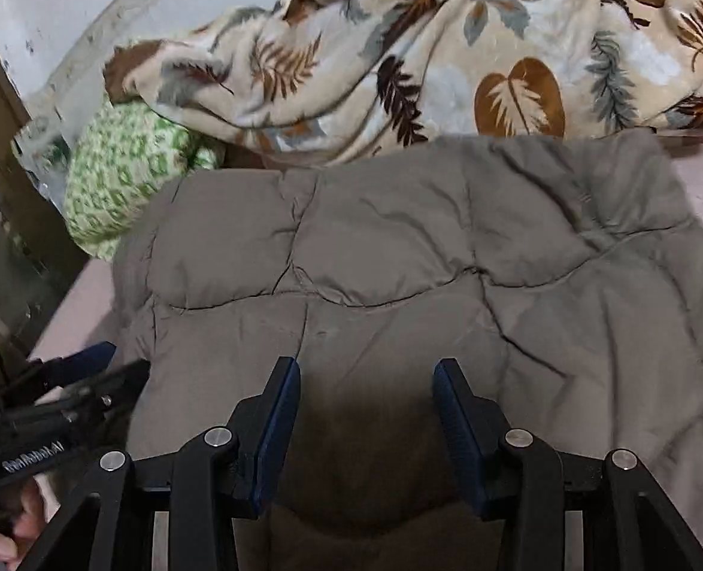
Of the spot at pixel <291, 69> and the earlier-clenched jacket at <430, 270>, the camera is closer to the earlier-clenched jacket at <430, 270>.
Of the spot at pixel <464, 5> and the spot at pixel <228, 220>, the camera is closer to the spot at pixel <228, 220>.
Comparing the spot at pixel <291, 146> with the spot at pixel <287, 261>, the object at greater depth is the spot at pixel <291, 146>.
Straight-line distance, the earlier-clenched jacket at <430, 270> to the spot at pixel <287, 261>: 7.3 centimeters.
distance from the spot at pixel <291, 69> to the spot at pixel <291, 146> is roughly 12.8 centimeters
When the spot at pixel <251, 8> and the spot at pixel <233, 449> are compared by camera distance, the farther is the spot at pixel <251, 8>.
